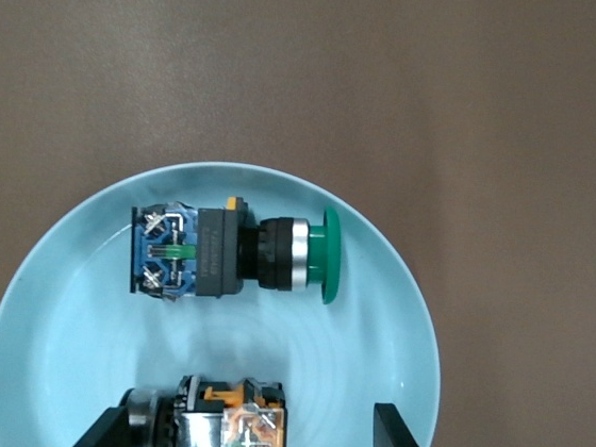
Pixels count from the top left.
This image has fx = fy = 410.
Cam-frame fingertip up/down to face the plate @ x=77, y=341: up
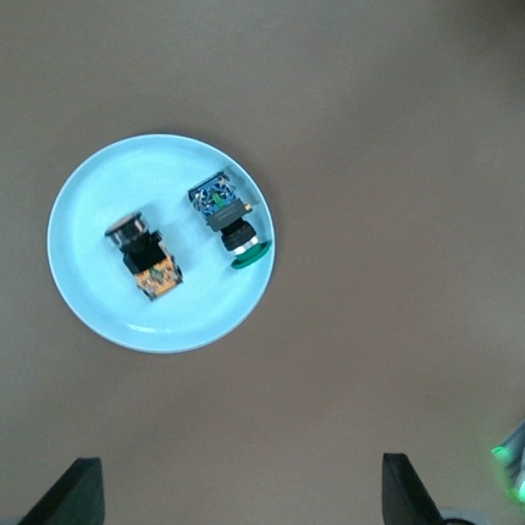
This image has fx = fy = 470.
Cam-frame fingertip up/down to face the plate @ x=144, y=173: up
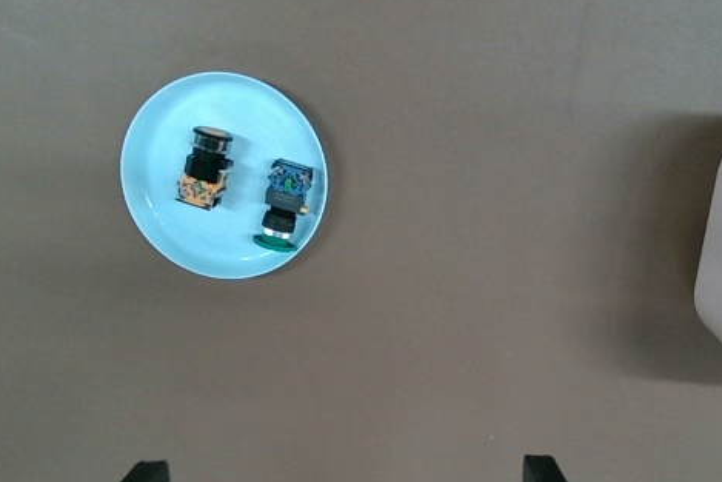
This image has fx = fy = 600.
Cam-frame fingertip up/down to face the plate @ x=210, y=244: up
